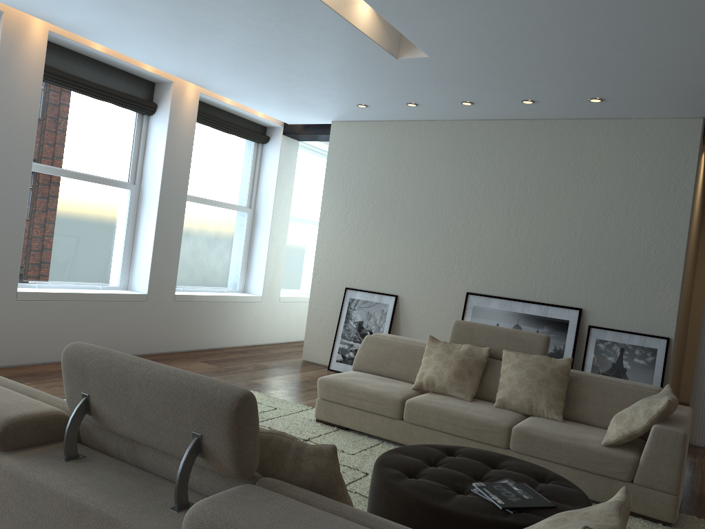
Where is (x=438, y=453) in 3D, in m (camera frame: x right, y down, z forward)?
(0.46, 1.01, 3.28)

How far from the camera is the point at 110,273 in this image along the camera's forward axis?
21.7 ft

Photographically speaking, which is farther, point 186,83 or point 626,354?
point 186,83

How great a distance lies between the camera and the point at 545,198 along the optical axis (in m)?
6.18

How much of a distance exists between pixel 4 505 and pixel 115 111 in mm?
5384

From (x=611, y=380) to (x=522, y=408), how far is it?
707mm

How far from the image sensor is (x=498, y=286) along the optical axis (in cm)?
637

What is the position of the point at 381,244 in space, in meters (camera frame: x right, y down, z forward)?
(0.33, -0.23, 7.12)

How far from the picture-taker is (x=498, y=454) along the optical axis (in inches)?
134

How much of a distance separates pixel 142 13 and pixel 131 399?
12.4ft

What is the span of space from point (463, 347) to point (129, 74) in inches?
178

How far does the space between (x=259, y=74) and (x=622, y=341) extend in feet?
14.0

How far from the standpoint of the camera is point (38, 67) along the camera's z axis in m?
5.34

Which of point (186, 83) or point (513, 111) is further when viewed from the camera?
point (186, 83)

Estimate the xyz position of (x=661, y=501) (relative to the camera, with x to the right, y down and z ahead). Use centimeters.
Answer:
(181, 138, 356)

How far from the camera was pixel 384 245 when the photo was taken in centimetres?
709

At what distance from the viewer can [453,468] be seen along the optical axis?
10.1 feet

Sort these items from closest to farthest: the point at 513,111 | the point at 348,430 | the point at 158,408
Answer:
the point at 158,408 → the point at 348,430 → the point at 513,111

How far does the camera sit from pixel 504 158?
642 cm

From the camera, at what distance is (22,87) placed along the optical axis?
17.2ft

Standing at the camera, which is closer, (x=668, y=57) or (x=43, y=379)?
(x=668, y=57)

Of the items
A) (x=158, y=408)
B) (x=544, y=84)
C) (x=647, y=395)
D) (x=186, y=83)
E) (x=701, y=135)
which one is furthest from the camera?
(x=186, y=83)

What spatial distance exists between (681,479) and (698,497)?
92 cm
